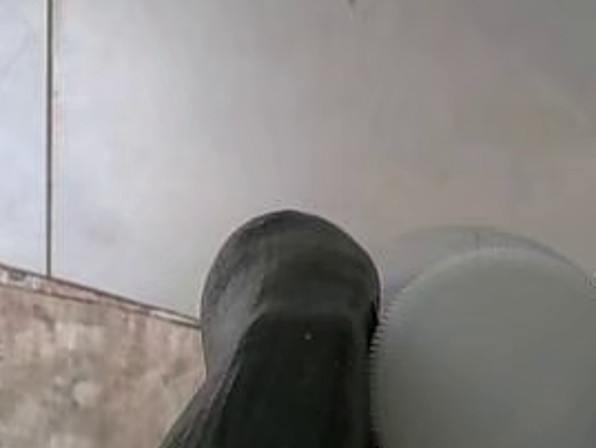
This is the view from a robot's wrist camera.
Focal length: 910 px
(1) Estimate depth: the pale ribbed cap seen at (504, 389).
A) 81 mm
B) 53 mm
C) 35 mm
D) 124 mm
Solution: A
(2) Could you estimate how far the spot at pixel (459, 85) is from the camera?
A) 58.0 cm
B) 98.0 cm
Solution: A
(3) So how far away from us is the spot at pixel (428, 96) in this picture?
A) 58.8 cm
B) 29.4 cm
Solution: A
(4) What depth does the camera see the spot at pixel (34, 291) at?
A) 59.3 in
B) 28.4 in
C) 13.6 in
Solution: B
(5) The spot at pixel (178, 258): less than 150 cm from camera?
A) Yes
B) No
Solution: A
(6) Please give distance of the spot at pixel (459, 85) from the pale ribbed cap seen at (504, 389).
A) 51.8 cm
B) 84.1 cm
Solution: A
